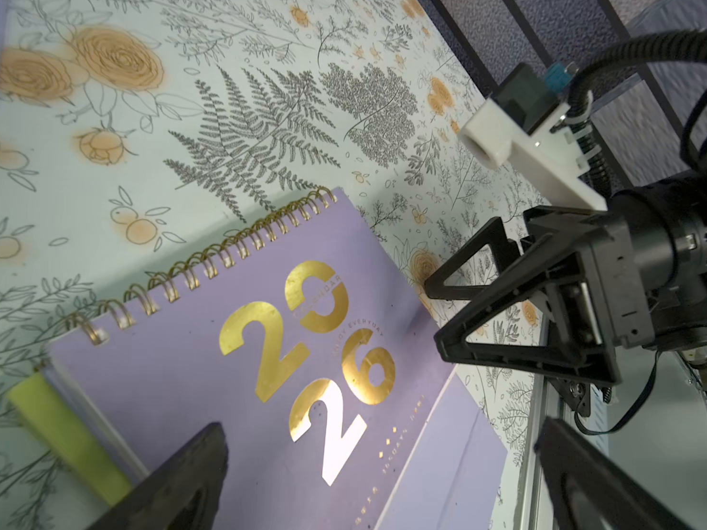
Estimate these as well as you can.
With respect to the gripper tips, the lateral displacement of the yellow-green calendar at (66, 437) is 10 cm to the left.
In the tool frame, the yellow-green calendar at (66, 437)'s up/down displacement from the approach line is 1 cm down.
